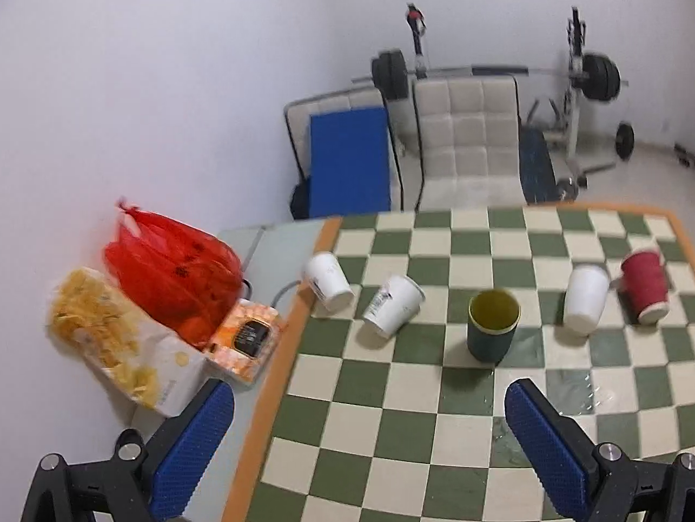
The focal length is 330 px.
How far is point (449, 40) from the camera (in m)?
1.655
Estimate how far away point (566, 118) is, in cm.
173.3
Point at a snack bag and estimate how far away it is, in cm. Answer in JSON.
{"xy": [116, 339], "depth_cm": 42.9}
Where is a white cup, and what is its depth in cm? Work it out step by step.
Location: (328, 280)
Edge pixels: (314, 256), (340, 309)
Apparent size = √((340 - 314)² + (309 - 256)²) = 59 px
Actual size ≈ 10.5 cm
Depth = focal length × actual size / apparent size = 330 × 10.5 / 59 = 58.7 cm
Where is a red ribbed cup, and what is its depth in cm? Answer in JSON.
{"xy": [646, 286], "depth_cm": 40.7}
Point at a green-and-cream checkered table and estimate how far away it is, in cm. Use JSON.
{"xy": [419, 457], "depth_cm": 40.3}
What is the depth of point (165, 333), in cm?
48.8
